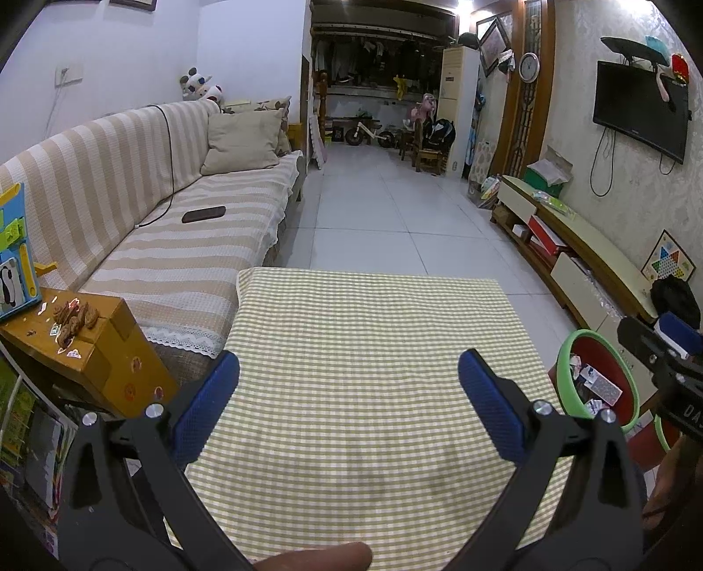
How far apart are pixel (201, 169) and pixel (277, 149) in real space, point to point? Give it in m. That's roughly 0.508 m.
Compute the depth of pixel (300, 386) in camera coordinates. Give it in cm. Looks like 33.4 cm.
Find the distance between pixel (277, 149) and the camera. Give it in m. Around 1.530 m.
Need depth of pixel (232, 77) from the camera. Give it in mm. Its depth is about 1392 mm.
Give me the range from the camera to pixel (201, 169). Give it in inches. Somewhere near 49.2 in.
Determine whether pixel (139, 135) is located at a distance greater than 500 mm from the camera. yes
